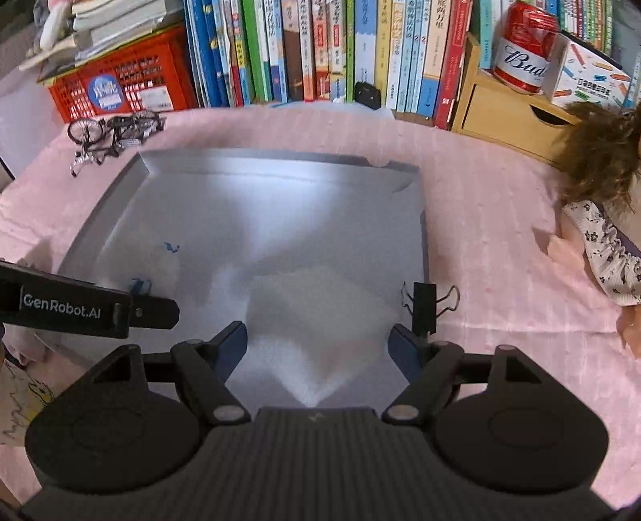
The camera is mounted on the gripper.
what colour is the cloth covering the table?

the tablecloth is light pink.

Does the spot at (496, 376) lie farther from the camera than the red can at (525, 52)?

No.

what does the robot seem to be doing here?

it seems to be working with a binder clip at the edge of a grey tray, maybe clipping it on or taking it off.

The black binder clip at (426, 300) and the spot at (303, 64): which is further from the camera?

The spot at (303, 64).

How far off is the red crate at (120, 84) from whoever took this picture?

Roughly 34.4 centimetres.

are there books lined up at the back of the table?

yes, there's a row of books standing along the back.

